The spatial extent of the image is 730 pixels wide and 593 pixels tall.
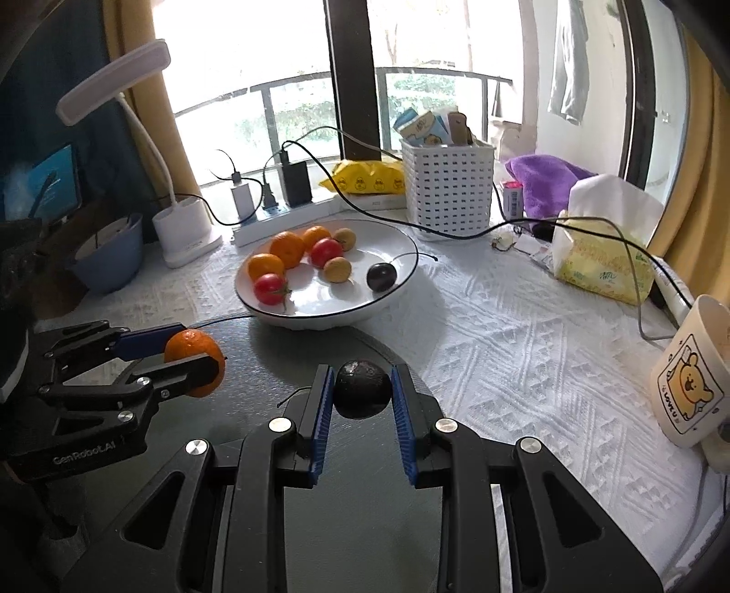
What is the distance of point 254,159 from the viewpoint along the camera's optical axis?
1.692m

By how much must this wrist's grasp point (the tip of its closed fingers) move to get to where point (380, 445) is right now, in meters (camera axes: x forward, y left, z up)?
(0.021, -0.010, -0.051)

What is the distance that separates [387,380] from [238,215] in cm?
35.9

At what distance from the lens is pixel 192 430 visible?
0.161 m

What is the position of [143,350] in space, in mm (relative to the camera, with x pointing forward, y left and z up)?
(143, 143, -35)

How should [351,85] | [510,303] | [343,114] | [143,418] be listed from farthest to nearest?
[343,114] → [351,85] → [510,303] → [143,418]

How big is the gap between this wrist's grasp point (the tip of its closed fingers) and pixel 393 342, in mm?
88

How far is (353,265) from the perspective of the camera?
11.44 inches

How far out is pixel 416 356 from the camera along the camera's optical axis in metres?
0.201

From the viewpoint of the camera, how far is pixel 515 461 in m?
0.061

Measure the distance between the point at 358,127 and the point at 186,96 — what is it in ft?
5.822

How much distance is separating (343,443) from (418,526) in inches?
2.67

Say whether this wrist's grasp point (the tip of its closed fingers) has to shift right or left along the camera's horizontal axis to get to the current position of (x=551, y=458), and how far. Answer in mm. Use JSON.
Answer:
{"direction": "right", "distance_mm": 53}

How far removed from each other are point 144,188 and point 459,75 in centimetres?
205.4

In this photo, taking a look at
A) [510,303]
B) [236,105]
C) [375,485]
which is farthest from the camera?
[236,105]

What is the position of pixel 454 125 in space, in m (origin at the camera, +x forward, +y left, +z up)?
(0.263, -0.106, 0.196)

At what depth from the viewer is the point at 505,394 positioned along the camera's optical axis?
0.164 meters

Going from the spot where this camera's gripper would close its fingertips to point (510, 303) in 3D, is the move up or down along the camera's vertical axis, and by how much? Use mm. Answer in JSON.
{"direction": "up", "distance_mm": 32}

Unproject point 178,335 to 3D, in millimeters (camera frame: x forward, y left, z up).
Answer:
(150, 115, -24)

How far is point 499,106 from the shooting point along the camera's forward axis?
1.597 m

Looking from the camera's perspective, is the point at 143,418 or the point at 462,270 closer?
the point at 143,418

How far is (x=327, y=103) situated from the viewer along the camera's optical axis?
4.946 ft

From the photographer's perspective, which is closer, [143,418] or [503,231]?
[143,418]

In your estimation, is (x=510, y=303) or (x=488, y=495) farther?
(x=510, y=303)

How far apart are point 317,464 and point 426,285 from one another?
0.214 meters

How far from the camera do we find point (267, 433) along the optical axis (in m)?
0.074

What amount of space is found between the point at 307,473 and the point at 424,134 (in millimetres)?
322
